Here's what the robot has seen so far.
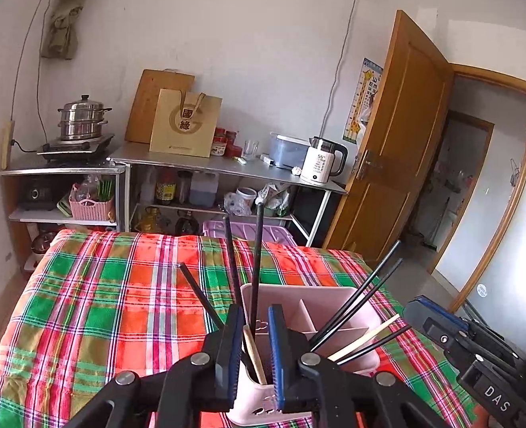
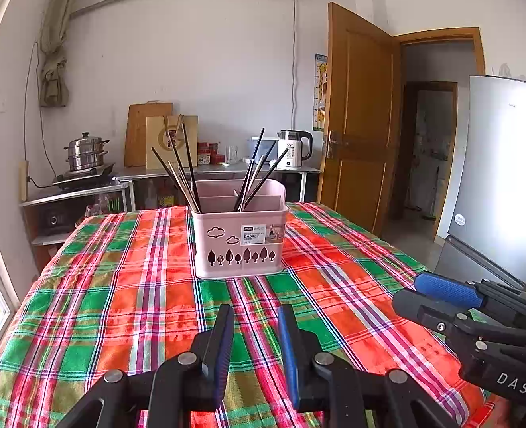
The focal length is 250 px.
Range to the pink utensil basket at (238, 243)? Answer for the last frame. The pink utensil basket at (238, 243) sits about 37.2 cm away.
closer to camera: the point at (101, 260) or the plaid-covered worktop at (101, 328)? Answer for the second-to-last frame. The plaid-covered worktop at (101, 328) is nearer.
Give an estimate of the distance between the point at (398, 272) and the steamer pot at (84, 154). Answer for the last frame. Approximately 153.2 cm.
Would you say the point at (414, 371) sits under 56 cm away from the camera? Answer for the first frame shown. yes
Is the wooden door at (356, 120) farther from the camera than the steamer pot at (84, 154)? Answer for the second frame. yes
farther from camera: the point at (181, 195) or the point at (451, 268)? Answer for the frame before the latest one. That's the point at (451, 268).
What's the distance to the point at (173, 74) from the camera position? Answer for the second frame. 142.8 cm.
